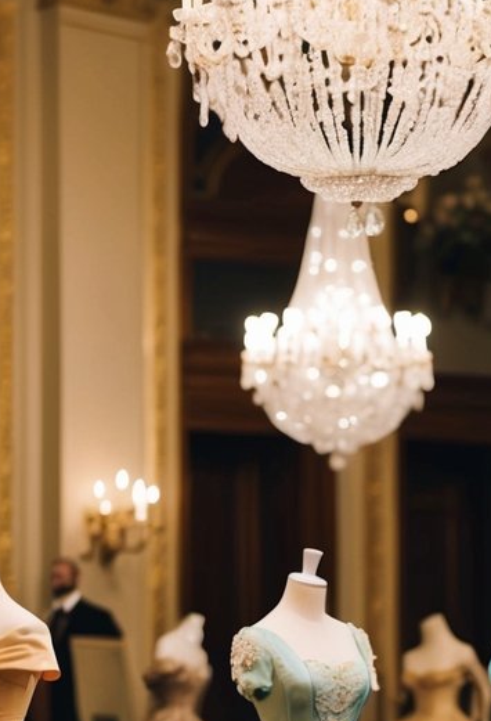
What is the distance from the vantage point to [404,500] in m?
12.2

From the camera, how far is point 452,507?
12.6 meters

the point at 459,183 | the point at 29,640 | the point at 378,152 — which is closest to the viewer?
the point at 29,640

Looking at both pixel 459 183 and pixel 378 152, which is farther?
pixel 459 183

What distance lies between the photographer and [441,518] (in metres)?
12.5

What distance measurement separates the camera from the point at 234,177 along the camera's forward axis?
11238mm

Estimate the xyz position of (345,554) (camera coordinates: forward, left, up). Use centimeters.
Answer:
(1151, -53, -103)

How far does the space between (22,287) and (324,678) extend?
207 inches

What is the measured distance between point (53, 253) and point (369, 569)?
2.66 m

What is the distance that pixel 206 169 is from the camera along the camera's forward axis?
36.5ft

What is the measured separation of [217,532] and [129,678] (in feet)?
4.96

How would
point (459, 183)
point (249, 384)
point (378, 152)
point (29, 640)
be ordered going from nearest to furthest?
point (29, 640), point (378, 152), point (249, 384), point (459, 183)

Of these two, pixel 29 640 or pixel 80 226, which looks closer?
pixel 29 640

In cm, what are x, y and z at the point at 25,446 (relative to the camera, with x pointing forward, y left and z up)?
(1013, 103, -40)

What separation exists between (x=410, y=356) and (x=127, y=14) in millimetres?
2210

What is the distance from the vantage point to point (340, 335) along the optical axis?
32.6ft

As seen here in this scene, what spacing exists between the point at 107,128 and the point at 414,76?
5.04 meters

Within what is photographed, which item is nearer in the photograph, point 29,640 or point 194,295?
point 29,640

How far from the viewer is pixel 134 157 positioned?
34.8 ft

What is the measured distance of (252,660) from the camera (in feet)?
17.3

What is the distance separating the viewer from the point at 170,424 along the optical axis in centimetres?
1067

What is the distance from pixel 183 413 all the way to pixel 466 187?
2.56m

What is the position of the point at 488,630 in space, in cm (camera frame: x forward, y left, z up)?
(1245, -141, -156)
